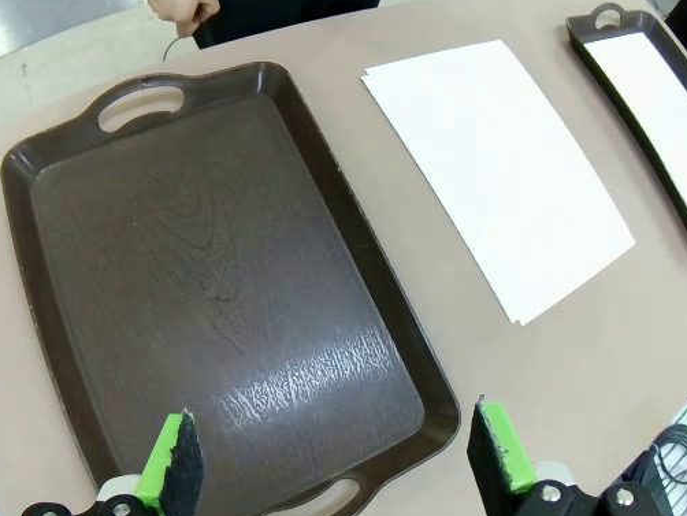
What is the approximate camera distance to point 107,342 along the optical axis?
36.3 cm

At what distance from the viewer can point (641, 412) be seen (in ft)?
1.507

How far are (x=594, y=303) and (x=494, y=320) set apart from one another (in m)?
0.133

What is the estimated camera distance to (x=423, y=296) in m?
0.442

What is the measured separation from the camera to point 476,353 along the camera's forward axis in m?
0.436

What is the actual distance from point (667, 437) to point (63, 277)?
81.0 centimetres

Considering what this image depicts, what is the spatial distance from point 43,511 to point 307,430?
1.027 feet

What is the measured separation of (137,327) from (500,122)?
43.3 cm

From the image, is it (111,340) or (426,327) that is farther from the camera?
(426,327)

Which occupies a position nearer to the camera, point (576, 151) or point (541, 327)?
point (541, 327)

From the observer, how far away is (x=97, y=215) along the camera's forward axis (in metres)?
0.393

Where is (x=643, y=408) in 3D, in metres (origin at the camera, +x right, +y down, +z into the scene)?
(0.335, 0.164, 0.462)

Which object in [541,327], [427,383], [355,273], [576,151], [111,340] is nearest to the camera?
[111,340]

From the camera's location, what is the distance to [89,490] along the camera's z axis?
32.6 cm

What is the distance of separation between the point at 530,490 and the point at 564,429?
1.301 feet

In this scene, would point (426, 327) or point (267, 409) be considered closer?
point (267, 409)

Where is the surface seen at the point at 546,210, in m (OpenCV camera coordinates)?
(0.221, -0.052, 0.507)

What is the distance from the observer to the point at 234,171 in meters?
0.433

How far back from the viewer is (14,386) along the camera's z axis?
1.106 ft

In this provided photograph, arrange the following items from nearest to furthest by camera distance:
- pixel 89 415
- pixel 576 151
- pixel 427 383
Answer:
pixel 89 415
pixel 427 383
pixel 576 151

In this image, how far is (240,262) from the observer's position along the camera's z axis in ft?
1.341

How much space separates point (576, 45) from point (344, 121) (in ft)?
1.254

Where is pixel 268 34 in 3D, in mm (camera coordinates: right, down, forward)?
(-79, -243, 499)
